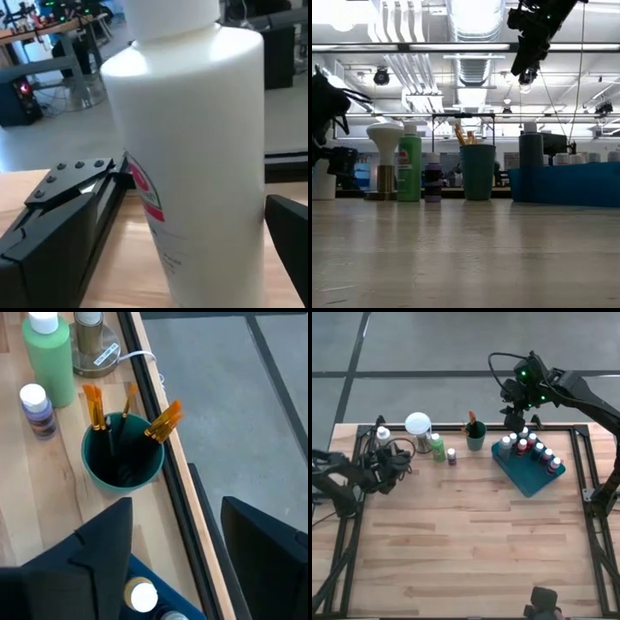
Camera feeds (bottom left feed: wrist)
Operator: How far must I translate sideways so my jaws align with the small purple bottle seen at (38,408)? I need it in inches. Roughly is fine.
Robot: left by 6 inches
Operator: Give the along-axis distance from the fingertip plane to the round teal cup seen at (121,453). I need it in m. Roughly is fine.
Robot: ~0.23 metres
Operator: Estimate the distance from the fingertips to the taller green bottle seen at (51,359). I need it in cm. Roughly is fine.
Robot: ~28 centimetres
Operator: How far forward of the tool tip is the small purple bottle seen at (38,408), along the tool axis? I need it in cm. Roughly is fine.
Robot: ~23 centimetres
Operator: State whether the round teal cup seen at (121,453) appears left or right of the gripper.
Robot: left
